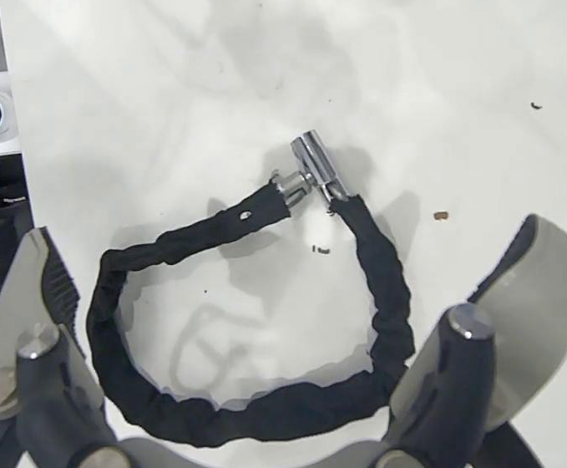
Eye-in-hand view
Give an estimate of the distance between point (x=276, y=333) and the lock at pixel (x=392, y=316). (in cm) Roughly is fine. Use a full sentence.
Point (x=276, y=333) and the lock at pixel (x=392, y=316) sit about 8 centimetres from each other.
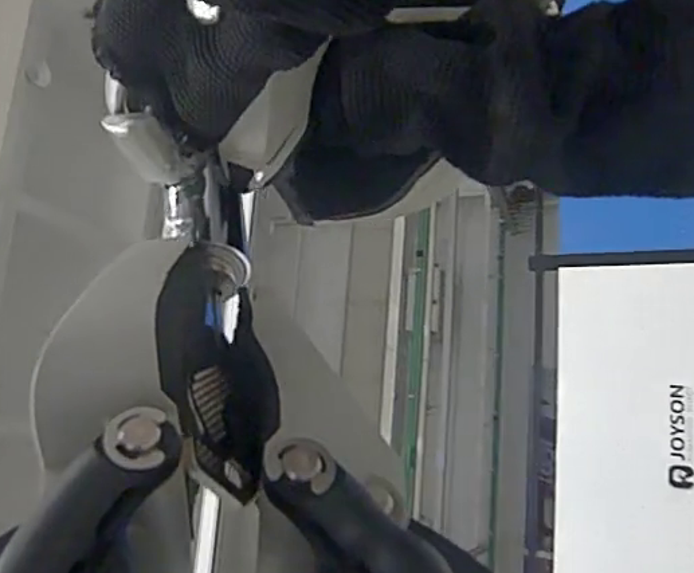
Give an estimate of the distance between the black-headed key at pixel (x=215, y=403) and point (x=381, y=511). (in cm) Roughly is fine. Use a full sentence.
The black-headed key at pixel (x=215, y=403) and point (x=381, y=511) sit about 4 centimetres from each other.
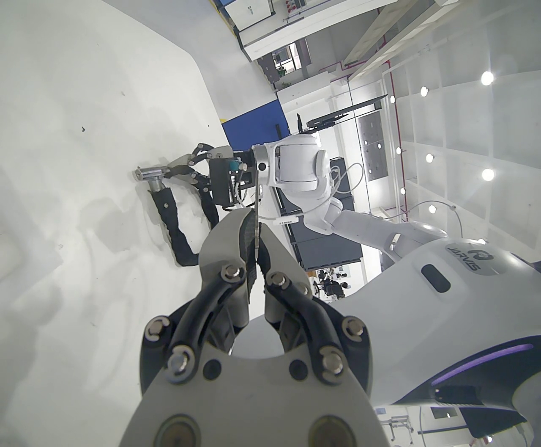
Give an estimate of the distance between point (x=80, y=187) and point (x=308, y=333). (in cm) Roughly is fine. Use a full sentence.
Point (x=80, y=187) and point (x=308, y=333) sit about 29 centimetres from each other.
